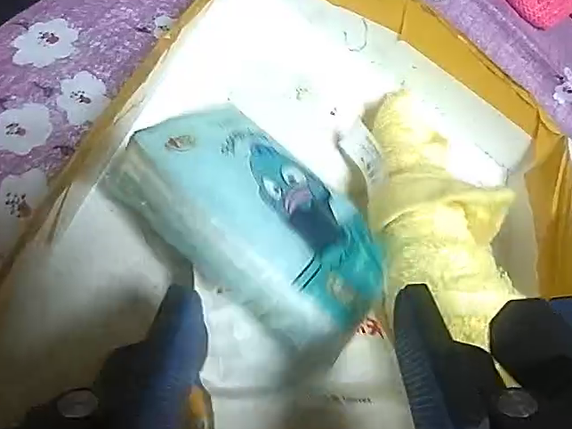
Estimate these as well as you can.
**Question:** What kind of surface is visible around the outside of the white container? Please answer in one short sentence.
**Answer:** The surrounding surface is purple fabric with a pattern of white flowers.

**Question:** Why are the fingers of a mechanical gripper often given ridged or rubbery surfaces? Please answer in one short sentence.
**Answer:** Such surfaces increase friction, so that held objects are less likely to slip.

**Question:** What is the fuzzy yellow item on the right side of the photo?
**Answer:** A bunched-up cloth or towel

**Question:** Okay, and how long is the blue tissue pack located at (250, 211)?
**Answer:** Around 7.6 cm, longest side.

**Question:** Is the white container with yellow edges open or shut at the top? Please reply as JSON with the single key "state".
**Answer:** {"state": "open"}

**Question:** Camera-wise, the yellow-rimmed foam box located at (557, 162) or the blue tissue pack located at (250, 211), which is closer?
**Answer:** The blue tissue pack is nearer.

